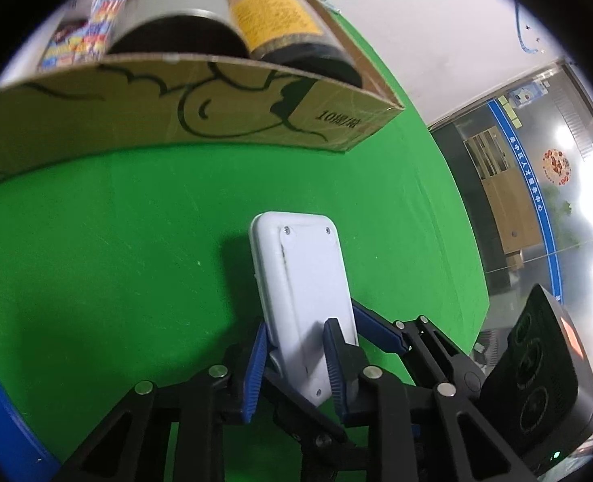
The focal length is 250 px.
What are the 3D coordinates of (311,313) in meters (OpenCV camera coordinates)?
(0.007, 0.037, 0.123)

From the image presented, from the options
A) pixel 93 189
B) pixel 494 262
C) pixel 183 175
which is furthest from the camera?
pixel 494 262

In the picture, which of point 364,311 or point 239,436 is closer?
point 239,436

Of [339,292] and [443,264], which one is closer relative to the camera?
[339,292]

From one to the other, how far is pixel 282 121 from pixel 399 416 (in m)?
0.173

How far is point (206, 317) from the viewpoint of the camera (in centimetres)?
12.7

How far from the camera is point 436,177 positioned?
1.434 ft

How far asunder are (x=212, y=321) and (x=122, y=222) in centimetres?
7.6

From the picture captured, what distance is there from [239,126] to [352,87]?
3.05 inches

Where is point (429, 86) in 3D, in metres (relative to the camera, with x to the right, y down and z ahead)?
(0.969, -1.156, 1.380)

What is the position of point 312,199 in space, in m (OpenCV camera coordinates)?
(0.013, -0.034, 0.202)

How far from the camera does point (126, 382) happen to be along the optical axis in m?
0.088

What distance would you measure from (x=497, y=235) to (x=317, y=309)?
2478 millimetres

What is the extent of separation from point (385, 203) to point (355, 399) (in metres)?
0.240

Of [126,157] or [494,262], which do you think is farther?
[494,262]

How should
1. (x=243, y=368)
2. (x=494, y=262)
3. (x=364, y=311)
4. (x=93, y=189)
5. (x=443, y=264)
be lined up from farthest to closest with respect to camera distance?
(x=494, y=262), (x=443, y=264), (x=364, y=311), (x=93, y=189), (x=243, y=368)

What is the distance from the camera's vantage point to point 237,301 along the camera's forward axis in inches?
5.54

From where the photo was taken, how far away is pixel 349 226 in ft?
0.719

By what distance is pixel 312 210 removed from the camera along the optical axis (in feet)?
0.650

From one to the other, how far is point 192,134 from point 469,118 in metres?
2.602

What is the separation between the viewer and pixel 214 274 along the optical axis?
13.7 centimetres

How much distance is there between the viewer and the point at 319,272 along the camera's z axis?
13.2 cm

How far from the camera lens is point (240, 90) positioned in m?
0.112
